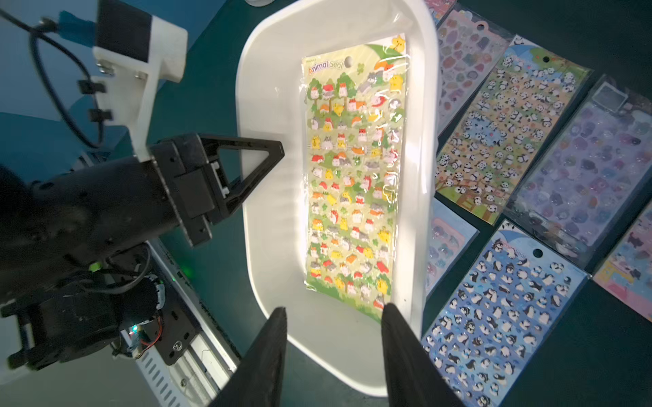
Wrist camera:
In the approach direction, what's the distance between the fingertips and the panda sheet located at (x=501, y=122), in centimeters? 24.9 centimeters
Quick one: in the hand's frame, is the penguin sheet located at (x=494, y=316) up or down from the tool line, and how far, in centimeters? down: 15.7 centimeters
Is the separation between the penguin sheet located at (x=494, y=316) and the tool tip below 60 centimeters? yes
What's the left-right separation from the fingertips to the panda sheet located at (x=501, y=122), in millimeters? right: 225 millimeters
